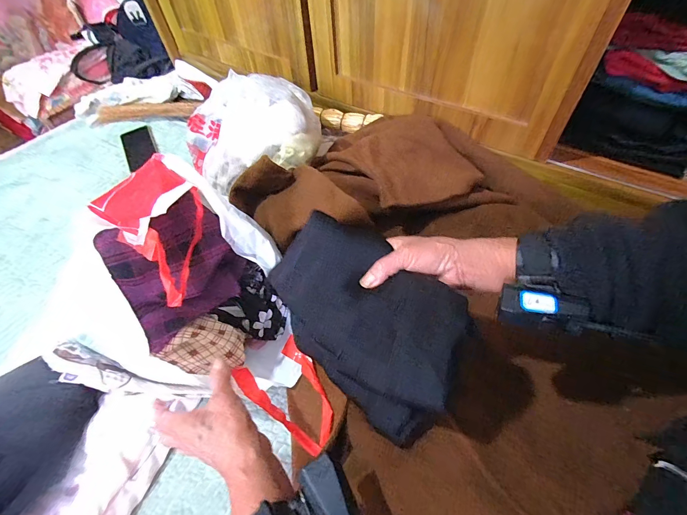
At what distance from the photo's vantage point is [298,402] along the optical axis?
16.98 inches

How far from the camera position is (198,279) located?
411mm

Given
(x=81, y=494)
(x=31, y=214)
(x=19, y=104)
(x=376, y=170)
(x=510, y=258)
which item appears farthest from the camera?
(x=19, y=104)

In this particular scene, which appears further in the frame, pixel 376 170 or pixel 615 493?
pixel 376 170

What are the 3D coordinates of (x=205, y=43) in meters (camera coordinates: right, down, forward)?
(-0.392, -0.610, 0.943)

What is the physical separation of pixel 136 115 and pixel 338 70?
20.92 inches

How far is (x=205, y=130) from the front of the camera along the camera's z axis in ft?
2.040

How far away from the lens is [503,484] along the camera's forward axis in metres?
0.294

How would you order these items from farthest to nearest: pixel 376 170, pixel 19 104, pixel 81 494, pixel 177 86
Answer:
pixel 19 104 > pixel 177 86 > pixel 376 170 > pixel 81 494

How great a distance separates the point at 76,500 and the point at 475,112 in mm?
858

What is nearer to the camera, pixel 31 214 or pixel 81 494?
pixel 81 494

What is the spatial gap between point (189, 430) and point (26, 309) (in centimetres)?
50.3

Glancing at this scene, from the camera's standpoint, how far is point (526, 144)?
68.4 centimetres

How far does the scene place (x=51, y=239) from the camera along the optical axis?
0.678 meters

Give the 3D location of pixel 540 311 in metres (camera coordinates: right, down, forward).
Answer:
(0.168, 0.046, 0.282)

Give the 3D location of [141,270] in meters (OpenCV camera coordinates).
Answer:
(-0.239, 0.015, 0.391)

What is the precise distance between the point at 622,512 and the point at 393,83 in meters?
0.772

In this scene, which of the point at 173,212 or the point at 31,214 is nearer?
the point at 173,212

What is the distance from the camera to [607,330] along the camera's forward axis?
0.281m

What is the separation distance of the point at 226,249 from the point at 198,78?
0.883 meters

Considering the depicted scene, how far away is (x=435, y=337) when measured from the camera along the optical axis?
11.92 inches

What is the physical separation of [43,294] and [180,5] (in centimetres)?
81.4

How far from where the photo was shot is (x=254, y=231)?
42.0 cm
